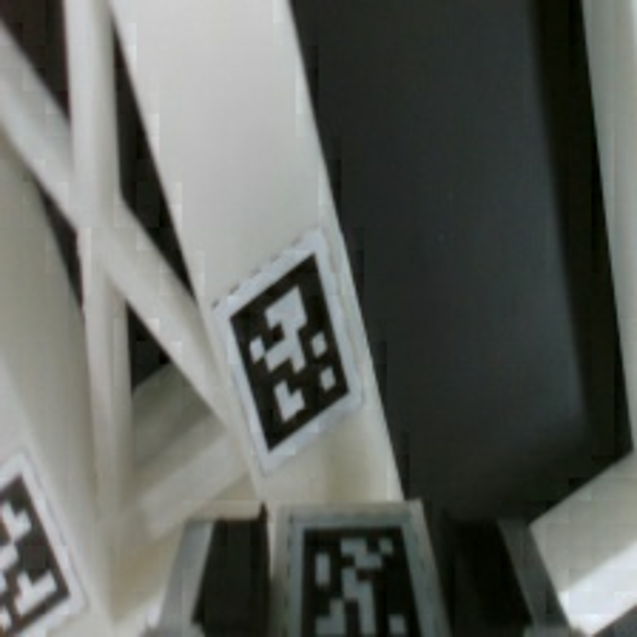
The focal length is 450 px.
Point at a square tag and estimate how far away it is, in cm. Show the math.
Location: (285, 342)
Opposite edges: (231, 369), (346, 335)
Size in the image = √((346 − 231)² + (369 − 335)²) = 120 px
Real size ≈ 2.6 cm
Depth = focal length × real size ÷ size in the image = 450 × 2.6 ÷ 120 = 9.8 cm
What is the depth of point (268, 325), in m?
0.098
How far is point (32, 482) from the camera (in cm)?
10.2
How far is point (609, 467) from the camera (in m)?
0.230
